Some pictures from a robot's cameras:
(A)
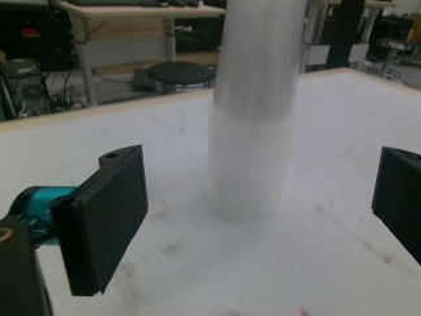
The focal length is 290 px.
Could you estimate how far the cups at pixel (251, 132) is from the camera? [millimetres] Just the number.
207

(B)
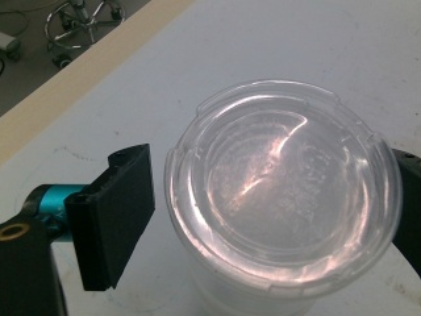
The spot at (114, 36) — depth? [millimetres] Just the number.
391

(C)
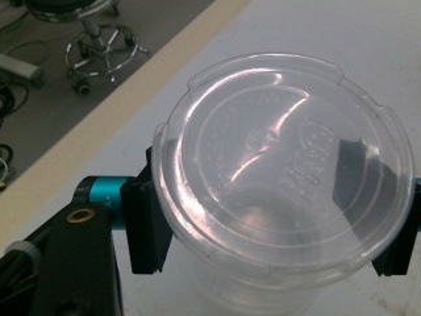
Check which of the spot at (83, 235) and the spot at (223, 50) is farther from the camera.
spot at (223, 50)

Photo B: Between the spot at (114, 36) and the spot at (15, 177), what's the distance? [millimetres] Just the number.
218

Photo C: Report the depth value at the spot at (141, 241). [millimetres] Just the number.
86

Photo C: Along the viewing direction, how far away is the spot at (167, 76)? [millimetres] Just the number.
437

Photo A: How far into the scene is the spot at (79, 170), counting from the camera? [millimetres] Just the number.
304

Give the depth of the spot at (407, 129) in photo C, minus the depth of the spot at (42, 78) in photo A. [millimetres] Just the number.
-1114

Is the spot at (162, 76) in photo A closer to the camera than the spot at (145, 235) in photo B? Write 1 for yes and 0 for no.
0

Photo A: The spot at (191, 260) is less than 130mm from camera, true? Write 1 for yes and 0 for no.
0

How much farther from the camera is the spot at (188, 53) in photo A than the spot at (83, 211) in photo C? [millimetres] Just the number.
2663

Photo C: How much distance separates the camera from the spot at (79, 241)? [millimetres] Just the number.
64

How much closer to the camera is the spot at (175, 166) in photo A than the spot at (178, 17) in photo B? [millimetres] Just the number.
55

